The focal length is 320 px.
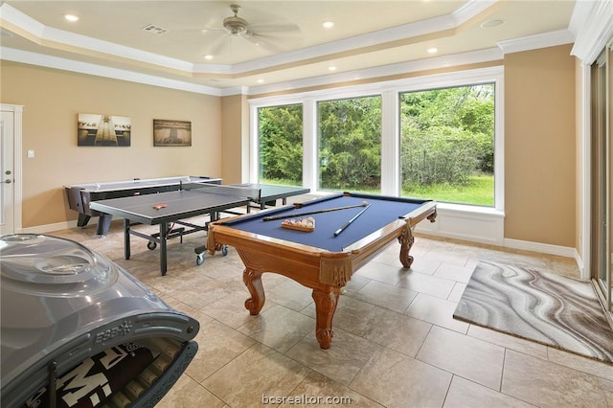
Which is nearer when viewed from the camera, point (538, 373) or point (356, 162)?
point (538, 373)

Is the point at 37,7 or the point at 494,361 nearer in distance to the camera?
the point at 494,361

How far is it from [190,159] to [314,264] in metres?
6.48

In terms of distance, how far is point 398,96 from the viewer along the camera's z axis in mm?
5883

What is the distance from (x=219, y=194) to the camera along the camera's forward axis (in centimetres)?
479

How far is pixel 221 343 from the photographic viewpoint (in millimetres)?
2371

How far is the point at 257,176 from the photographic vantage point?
816 cm

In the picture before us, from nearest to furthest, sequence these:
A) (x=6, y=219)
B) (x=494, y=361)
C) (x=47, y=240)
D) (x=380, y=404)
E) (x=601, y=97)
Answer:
(x=47, y=240) < (x=380, y=404) < (x=494, y=361) < (x=601, y=97) < (x=6, y=219)

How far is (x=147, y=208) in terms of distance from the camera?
148 inches

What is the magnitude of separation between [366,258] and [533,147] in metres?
3.70

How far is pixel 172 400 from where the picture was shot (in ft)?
5.96

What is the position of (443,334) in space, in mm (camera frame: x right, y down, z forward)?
(1057, 1005, 2482)

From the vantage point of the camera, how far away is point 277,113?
7.75 metres

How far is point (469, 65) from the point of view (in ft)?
16.6

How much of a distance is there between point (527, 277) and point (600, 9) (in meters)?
2.60

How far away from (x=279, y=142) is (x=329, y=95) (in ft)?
5.78

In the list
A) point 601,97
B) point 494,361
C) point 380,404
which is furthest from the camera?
point 601,97

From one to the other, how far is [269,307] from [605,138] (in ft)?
11.4

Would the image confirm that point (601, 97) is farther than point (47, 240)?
Yes

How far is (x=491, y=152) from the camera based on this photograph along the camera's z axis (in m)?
5.14

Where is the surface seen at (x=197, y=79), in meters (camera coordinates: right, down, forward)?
(-2.27, -2.61, 6.73)

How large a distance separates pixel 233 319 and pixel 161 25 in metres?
4.15

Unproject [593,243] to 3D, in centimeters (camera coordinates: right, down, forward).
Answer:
(306, 42, 345)
